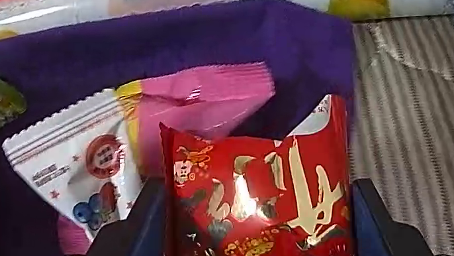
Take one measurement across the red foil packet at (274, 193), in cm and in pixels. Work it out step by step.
Actual span: about 4.8 cm
Edges: (174, 202), (349, 187)
Apparent span = sqrt((349 - 174)^2 + (202 - 187)^2) = 176 px
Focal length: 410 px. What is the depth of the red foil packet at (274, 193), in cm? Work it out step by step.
Distance = focal length * actual span / apparent span = 410 * 4.8 / 176 = 11.2 cm
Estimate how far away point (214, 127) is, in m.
0.153
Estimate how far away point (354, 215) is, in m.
0.104
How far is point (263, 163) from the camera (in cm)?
11.0
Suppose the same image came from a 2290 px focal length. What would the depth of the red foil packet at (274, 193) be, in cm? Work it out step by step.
Distance = focal length * actual span / apparent span = 2290 * 4.8 / 176 = 62.5 cm
